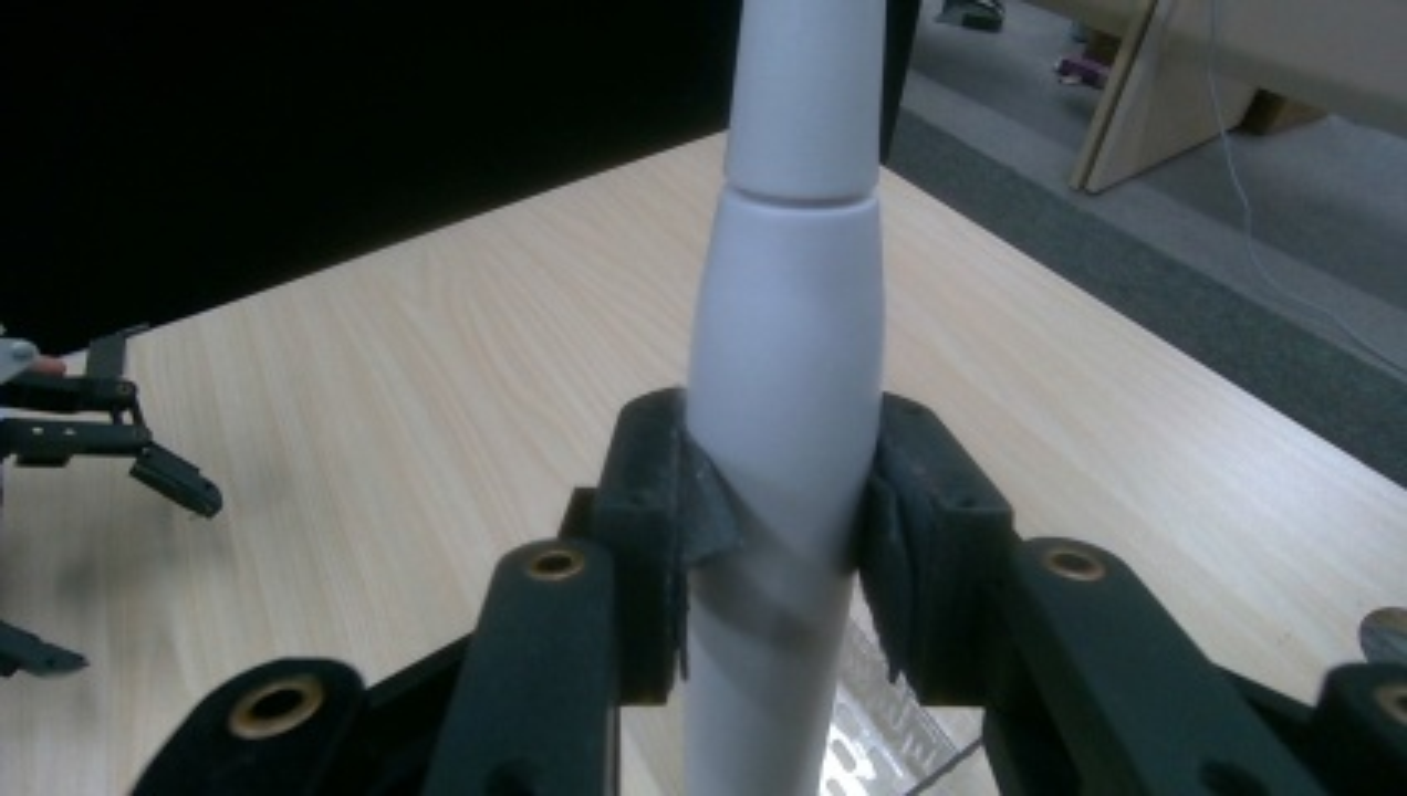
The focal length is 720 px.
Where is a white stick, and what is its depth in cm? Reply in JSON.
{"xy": [788, 323], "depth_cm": 8.0}
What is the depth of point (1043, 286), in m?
0.447
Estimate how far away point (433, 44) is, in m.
0.554
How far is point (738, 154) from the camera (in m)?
0.078
